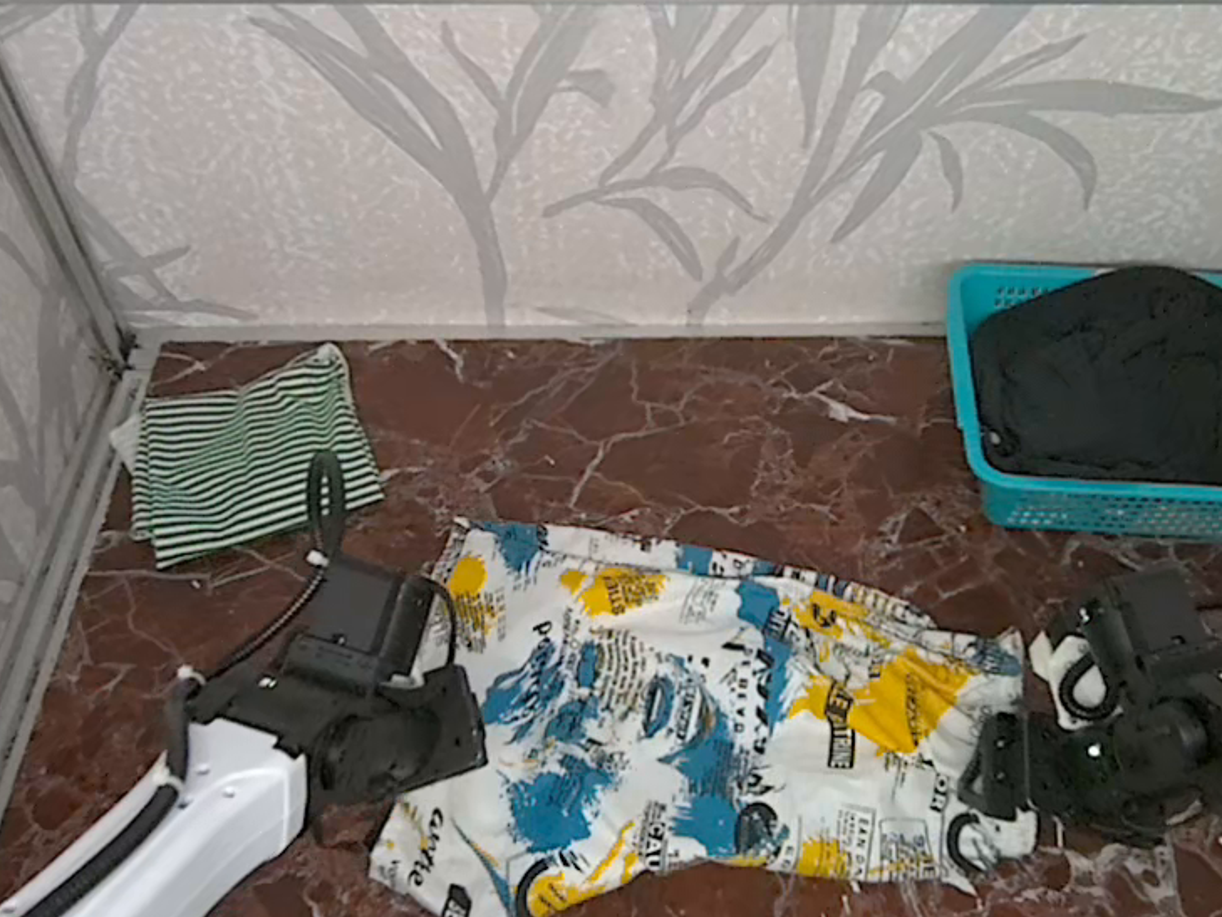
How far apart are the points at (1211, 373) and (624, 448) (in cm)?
52.3
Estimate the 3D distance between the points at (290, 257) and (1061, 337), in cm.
73.9
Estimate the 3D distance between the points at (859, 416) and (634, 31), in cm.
41.1
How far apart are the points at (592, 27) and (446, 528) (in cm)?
44.7
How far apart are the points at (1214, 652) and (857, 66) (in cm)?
58.8
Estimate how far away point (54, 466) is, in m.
1.184
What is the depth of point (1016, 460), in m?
1.001
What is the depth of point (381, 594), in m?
0.683
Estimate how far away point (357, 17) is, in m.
1.018
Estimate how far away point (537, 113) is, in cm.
108.9
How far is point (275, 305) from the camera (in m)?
1.257
